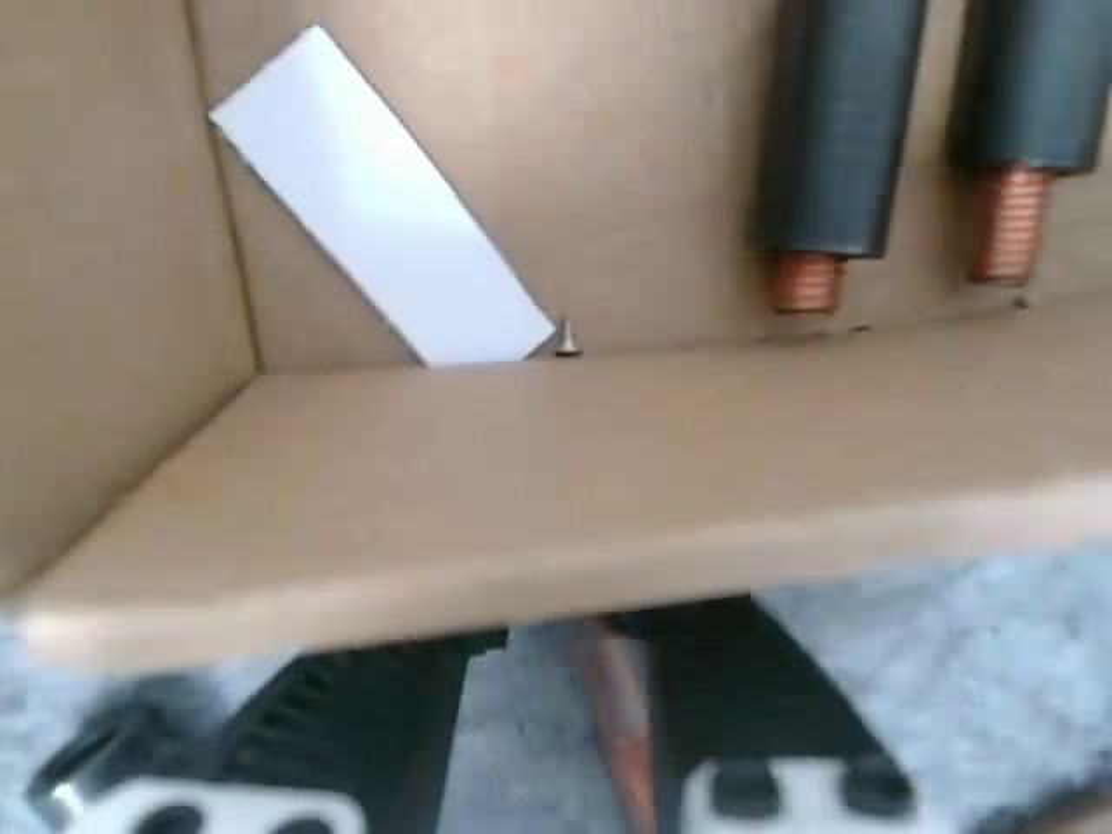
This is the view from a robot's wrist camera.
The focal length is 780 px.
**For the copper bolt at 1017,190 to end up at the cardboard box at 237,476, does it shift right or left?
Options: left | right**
left

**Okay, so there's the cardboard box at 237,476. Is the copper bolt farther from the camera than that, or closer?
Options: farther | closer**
farther

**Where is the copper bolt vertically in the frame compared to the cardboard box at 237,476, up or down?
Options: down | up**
up

